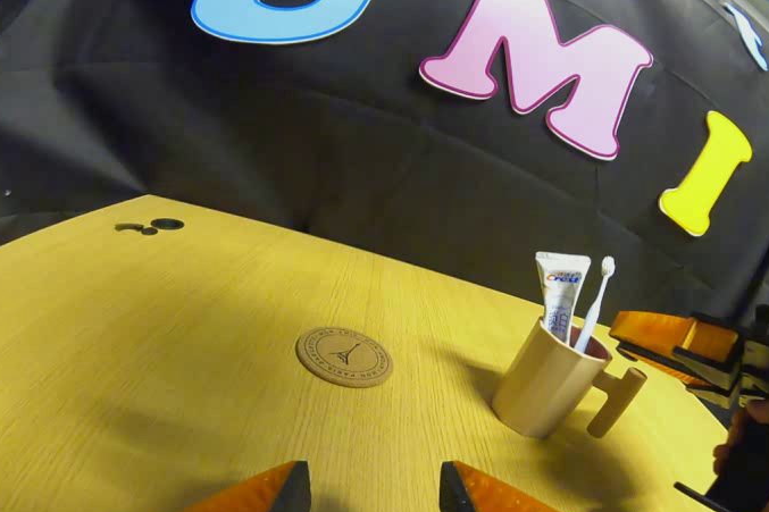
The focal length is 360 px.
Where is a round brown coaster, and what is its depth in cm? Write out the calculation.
Location: (343, 357)
Edge pixels: (296, 343), (391, 371)
Apparent size = √((391 − 296)² + (371 − 343)²) = 99 px
Physical size ≈ 9.1 cm
Depth = focal length × physical size ÷ apparent size = 360 × 9.1 ÷ 99 = 33.1 cm
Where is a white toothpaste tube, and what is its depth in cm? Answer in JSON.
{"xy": [562, 287], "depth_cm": 29.3}
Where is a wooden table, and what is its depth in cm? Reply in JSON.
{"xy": [111, 378], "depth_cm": 20.1}
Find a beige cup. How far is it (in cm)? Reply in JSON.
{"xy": [541, 389], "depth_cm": 27.7}
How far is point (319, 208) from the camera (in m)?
0.59
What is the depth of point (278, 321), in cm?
35.0
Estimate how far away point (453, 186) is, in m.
0.55
